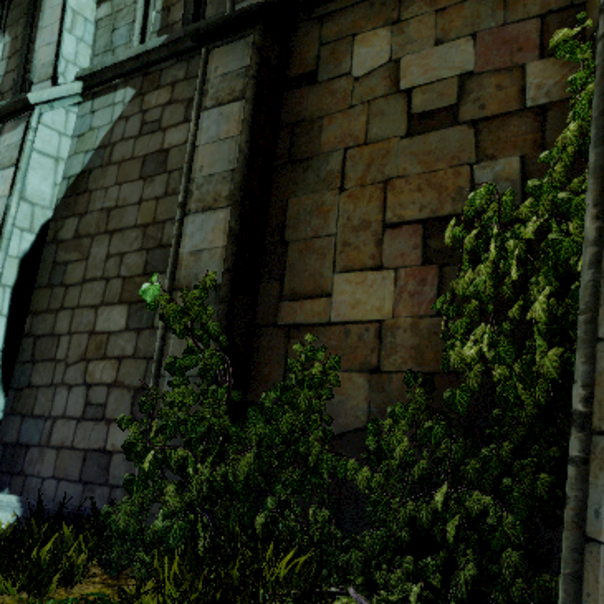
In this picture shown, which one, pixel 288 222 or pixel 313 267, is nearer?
pixel 313 267

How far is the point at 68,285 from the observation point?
6.82 m

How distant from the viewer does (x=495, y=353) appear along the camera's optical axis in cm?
339

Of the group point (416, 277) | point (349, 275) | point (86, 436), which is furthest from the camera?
point (86, 436)

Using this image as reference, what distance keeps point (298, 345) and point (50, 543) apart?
2.34 metres

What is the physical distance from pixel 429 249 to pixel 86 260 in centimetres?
438

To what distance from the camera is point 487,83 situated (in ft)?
14.6

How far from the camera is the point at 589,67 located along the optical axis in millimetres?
3864

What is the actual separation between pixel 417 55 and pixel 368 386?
10.3 feet

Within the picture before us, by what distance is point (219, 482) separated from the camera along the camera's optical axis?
13.5ft

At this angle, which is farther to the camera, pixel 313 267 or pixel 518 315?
pixel 313 267

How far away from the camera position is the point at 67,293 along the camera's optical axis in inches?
267

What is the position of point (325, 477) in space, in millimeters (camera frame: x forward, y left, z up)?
(3762, -185, -1254)

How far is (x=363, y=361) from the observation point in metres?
4.34

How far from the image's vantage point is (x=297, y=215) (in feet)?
17.0

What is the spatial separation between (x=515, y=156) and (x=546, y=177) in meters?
0.44

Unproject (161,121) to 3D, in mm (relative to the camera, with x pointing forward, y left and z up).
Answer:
(6784, 1676, 2209)

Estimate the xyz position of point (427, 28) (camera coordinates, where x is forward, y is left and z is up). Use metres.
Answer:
(4.98, -1.22, 2.60)

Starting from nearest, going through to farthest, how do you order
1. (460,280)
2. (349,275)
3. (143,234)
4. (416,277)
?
1. (460,280)
2. (416,277)
3. (349,275)
4. (143,234)

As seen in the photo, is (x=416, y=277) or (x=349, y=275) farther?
(x=349, y=275)

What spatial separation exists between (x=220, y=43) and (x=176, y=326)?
313 cm

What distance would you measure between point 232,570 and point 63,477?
3229mm

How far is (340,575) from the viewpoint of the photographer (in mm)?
3515
